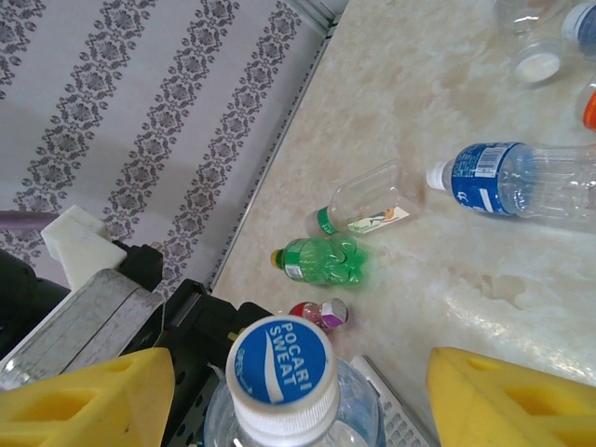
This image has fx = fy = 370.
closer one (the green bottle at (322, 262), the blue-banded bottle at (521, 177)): blue-banded bottle
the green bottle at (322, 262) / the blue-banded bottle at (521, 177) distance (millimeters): 235
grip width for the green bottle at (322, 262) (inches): 2.4
